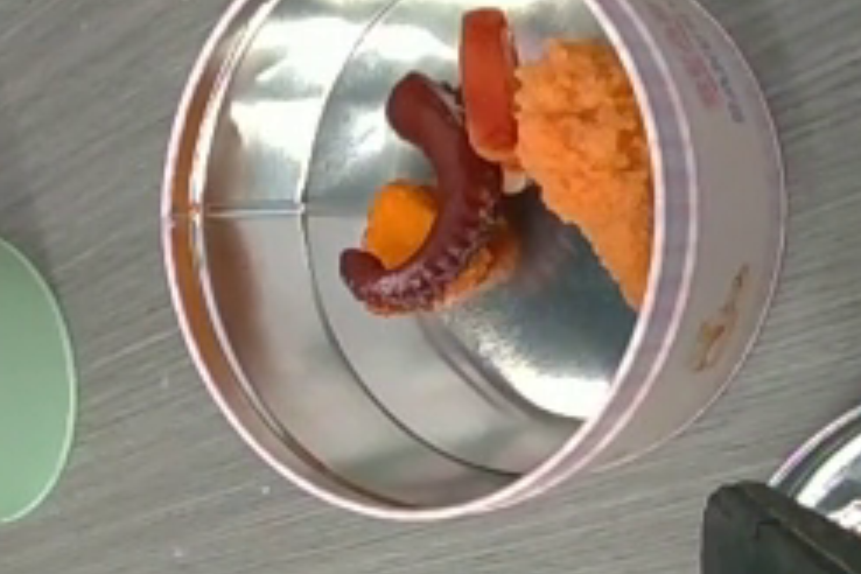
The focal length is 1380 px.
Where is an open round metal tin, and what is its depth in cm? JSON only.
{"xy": [271, 327], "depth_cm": 36.5}
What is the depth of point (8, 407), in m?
0.448
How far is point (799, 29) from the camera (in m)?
0.309
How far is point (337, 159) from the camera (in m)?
0.370
